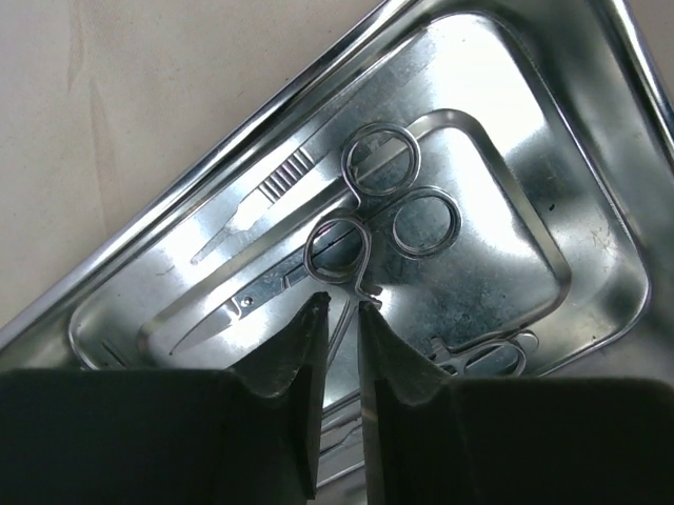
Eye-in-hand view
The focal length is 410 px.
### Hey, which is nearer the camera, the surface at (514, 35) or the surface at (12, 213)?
the surface at (514, 35)

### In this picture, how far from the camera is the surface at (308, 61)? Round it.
roughly 0.14m

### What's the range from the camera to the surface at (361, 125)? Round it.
roughly 0.14m

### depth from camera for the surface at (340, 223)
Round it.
roughly 0.16m

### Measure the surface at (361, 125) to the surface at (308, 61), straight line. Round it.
roughly 0.03m

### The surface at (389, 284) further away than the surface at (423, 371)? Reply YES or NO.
YES

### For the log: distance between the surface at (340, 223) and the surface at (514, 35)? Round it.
roughly 0.08m

